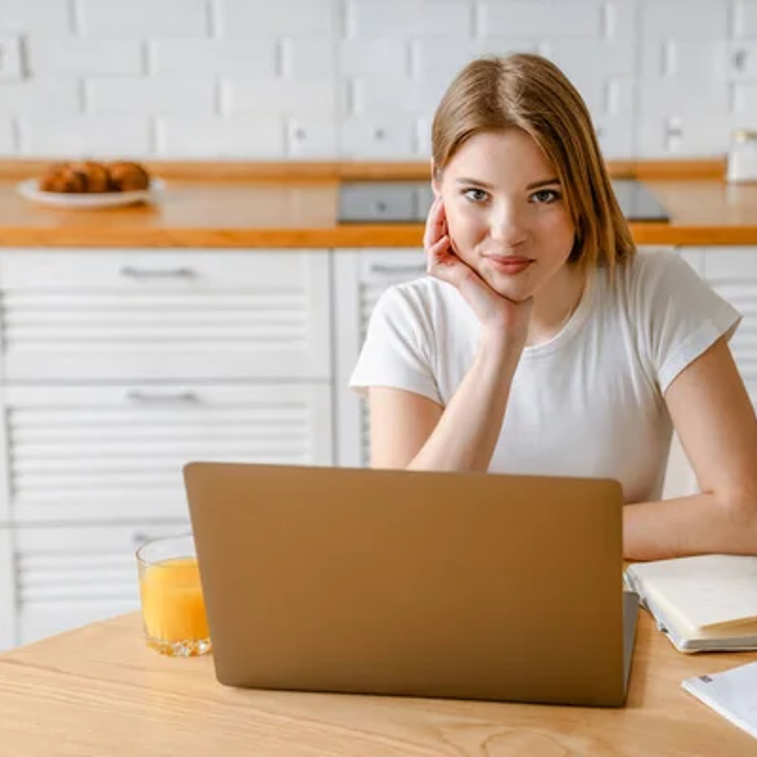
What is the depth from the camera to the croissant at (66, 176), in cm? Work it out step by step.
Edge pixels: (38, 182), (87, 182)
True size across the line of sight ~ 9.8 cm
Apparent size = 87 - 38 = 49 px
Focal length ~ 1540 px
Distance from the camera = focal length * true size / apparent size = 1540 * 9.8 / 49 = 308.0 cm
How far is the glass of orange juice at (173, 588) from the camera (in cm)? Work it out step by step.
Edge pixels: (161, 538), (181, 656)
True size across the line of sight ~ 11.1 cm
Apparent size = sqrt((181 - 161)**2 + (656 - 538)**2) = 120 px
Distance from the camera = focal length * true size / apparent size = 1540 * 11.1 / 120 = 142.4 cm
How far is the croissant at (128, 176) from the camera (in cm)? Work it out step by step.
Edge pixels: (108, 176), (150, 176)
True size across the line of sight ~ 8.6 cm
Apparent size = 150 - 108 = 42 px
Distance from the camera = focal length * true size / apparent size = 1540 * 8.6 / 42 = 315.3 cm
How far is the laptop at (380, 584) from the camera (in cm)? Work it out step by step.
Edge pixels: (200, 576), (623, 593)
True size across the line of sight ~ 34.5 cm
Apparent size = sqrt((623 - 200)**2 + (593 - 576)**2) = 423 px
Distance from the camera = focal length * true size / apparent size = 1540 * 34.5 / 423 = 125.6 cm
